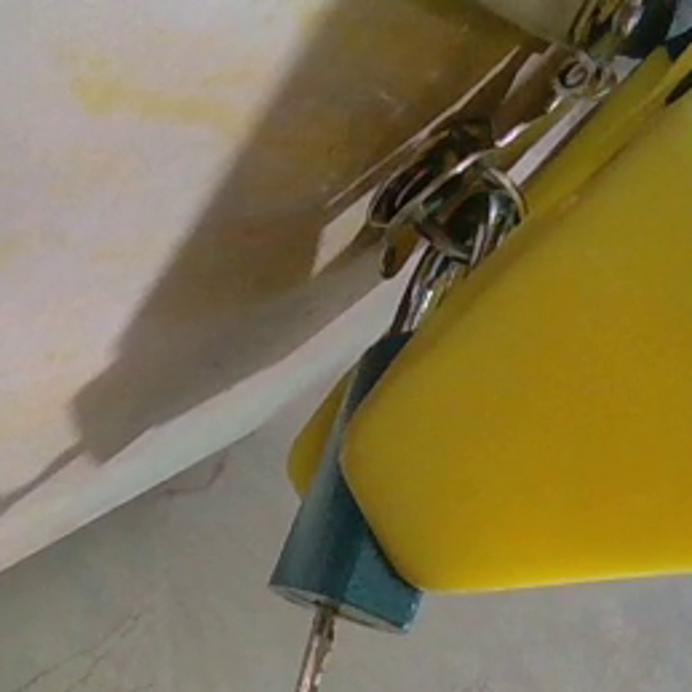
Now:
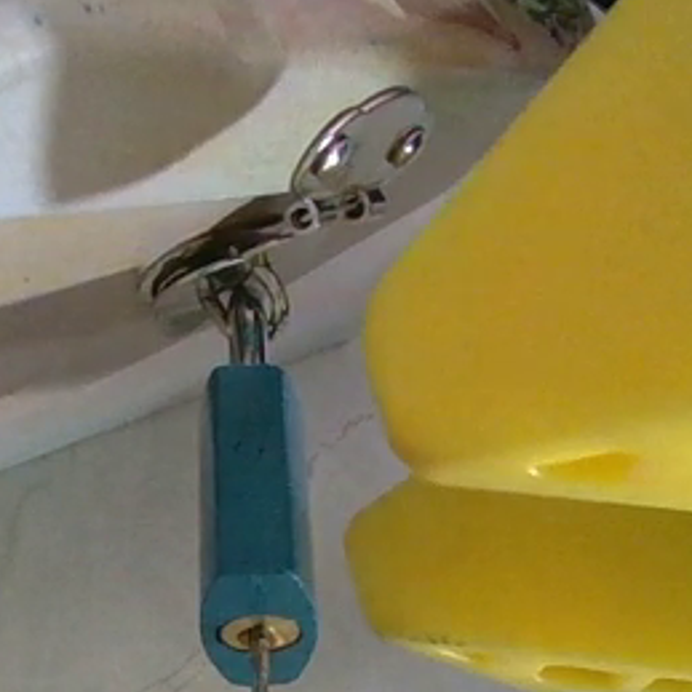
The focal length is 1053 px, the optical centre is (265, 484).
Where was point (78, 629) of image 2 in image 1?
[13, 605]
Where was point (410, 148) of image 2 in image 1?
moved
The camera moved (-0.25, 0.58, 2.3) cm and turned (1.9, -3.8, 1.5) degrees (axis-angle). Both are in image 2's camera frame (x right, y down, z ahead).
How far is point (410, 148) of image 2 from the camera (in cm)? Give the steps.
In image 1: it moved, so can't triangulate
Depth by eye ≈ 11.4 cm
